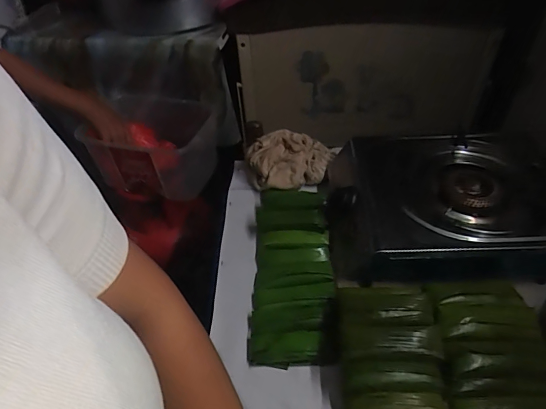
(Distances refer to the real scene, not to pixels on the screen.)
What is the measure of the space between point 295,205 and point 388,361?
12.62 inches

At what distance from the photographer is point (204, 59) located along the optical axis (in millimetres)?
900

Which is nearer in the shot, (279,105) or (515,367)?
(515,367)

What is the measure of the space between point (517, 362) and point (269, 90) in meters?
0.809

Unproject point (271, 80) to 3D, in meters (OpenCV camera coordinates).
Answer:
(-0.005, -0.323, 1.030)

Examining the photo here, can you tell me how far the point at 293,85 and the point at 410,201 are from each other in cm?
53.8

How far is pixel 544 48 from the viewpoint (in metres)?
0.913

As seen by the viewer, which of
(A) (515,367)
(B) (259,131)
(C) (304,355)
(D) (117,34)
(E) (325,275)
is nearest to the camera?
(A) (515,367)

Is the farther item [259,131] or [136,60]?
[136,60]

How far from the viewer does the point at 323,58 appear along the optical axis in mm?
978

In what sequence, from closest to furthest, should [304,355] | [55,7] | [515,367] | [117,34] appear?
[515,367]
[304,355]
[117,34]
[55,7]

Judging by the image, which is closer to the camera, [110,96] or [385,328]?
[385,328]

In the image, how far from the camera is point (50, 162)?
0.227 metres

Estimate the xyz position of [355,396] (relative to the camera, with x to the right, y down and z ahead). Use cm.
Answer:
(10.2, 23.8, 48.9)

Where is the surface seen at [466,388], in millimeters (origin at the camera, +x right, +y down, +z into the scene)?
(234, 224, 483)

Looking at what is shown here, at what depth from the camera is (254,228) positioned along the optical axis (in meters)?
0.740

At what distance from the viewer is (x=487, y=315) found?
20.24 inches

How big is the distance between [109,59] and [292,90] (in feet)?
1.514

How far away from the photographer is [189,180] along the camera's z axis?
109.8cm

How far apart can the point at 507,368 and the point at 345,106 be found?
75.9 cm

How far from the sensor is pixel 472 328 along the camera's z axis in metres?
0.504

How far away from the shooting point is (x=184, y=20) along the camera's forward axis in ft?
2.958

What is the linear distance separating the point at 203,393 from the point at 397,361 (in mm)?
269
